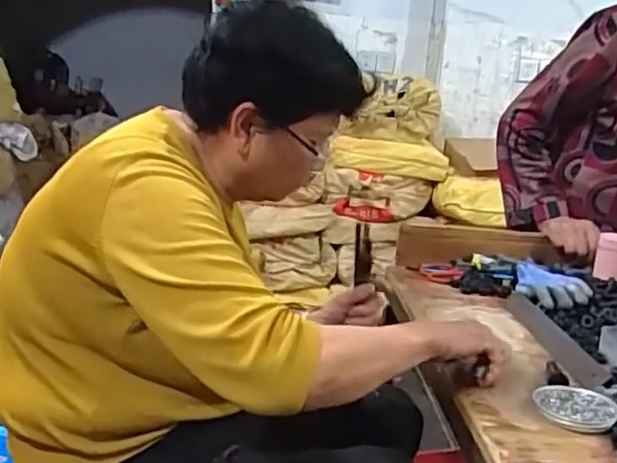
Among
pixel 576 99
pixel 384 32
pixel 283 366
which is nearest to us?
pixel 283 366

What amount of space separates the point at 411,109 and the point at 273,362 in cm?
178.7

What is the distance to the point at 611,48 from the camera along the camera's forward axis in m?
1.192

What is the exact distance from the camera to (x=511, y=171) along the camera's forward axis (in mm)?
1333

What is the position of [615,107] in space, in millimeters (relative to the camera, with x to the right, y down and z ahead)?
(570, -231, 1230)

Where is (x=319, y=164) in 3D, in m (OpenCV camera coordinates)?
(0.014, -0.085, 0.829)

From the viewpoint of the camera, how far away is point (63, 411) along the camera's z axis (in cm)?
75.7

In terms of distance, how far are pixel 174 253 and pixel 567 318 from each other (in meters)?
0.625

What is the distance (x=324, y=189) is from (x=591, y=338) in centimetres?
147.3

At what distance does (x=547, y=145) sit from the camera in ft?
4.264

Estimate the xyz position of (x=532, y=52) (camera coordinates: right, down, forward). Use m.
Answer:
(0.832, -0.666, 2.446)

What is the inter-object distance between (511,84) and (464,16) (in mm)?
324

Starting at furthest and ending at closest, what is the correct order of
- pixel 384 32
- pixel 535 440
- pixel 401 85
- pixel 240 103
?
pixel 384 32 → pixel 401 85 → pixel 240 103 → pixel 535 440

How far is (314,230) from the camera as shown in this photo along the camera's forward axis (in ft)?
7.666

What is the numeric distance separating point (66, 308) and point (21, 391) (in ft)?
0.391

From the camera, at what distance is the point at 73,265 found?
0.744 metres

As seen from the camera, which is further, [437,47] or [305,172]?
[437,47]

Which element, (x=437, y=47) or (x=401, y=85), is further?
(x=437, y=47)

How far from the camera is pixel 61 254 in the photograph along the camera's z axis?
2.458ft

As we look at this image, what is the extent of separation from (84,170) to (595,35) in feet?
3.090

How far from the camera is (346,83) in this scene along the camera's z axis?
2.585 feet

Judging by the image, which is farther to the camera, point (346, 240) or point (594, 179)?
point (346, 240)

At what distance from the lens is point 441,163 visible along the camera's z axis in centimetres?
230.6
